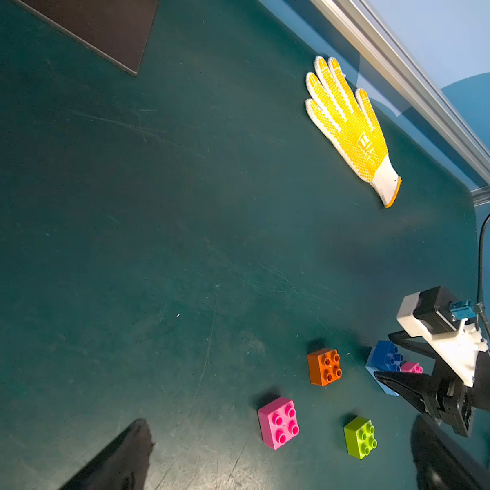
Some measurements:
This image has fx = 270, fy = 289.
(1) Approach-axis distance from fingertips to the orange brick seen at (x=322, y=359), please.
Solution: 15.8cm.
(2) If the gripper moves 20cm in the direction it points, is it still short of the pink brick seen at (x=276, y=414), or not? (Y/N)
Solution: N.
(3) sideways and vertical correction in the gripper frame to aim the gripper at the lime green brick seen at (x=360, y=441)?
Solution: Right: 9.4cm and down: 24.1cm.
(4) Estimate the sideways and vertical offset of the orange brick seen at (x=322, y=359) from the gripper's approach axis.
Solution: Right: 4.4cm and down: 14.1cm.
